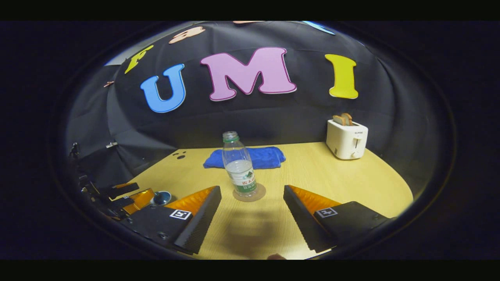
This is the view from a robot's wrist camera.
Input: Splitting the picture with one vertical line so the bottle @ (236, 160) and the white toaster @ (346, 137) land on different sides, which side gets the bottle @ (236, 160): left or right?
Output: left
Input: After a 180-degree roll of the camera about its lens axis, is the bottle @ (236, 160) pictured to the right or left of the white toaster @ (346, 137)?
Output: right
